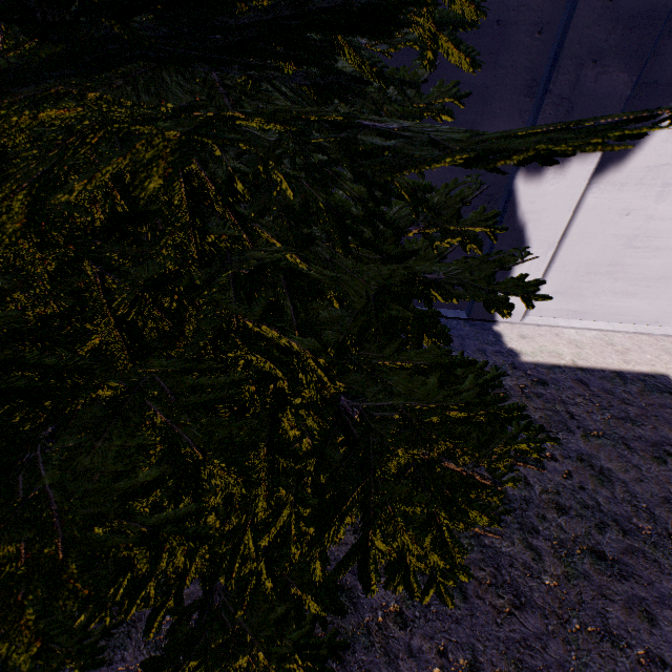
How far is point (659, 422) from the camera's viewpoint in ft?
15.6

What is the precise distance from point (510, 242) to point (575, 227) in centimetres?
98

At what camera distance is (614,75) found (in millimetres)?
3785

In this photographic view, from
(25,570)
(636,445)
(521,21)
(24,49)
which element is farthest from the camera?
(636,445)

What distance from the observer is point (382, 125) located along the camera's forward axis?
1.01m

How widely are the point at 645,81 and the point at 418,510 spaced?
5.63m

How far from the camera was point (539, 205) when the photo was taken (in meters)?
4.83

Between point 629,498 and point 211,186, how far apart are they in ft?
18.0

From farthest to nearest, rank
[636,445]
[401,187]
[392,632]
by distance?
[636,445]
[392,632]
[401,187]

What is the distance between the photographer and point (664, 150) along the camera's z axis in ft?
14.3

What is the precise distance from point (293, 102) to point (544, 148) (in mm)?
1291

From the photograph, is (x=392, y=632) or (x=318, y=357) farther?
(x=392, y=632)

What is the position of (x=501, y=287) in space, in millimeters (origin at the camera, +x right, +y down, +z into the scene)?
(1236, -365, 2512)

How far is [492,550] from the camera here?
364 cm

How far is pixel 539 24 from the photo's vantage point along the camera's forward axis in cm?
375

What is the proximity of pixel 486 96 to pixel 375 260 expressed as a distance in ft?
9.95

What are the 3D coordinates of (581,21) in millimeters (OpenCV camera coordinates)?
(2582, -3312, 3539)

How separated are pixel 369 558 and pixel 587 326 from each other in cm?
684

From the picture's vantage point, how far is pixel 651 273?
5.50 metres

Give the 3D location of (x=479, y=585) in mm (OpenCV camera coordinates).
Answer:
(1459, 2538, 3420)

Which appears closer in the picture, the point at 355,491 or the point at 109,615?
the point at 355,491

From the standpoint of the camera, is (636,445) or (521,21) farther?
(636,445)

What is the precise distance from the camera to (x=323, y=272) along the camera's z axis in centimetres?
231
